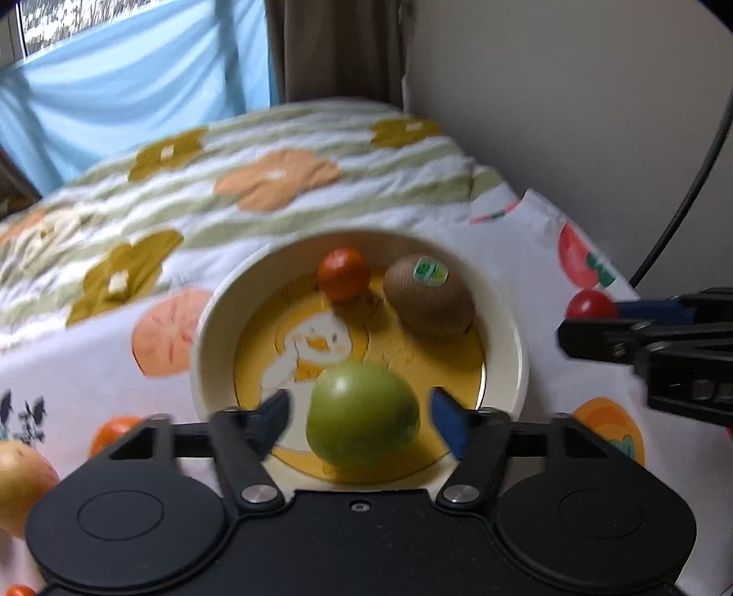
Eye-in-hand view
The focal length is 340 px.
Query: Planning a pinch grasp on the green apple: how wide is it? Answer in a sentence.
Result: To fit around the green apple, the fingers should spread 2 in.
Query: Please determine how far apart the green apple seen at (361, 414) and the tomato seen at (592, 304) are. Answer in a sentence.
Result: A string stretched from the green apple to the tomato would measure 5 in.
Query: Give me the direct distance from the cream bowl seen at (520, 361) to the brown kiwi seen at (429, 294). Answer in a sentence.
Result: Between the cream bowl and the brown kiwi, the distance is 3 in.
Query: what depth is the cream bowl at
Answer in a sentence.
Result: The depth at the cream bowl is 7 in.
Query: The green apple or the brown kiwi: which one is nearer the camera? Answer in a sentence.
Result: Between the green apple and the brown kiwi, the one that comes first in depth is the green apple.
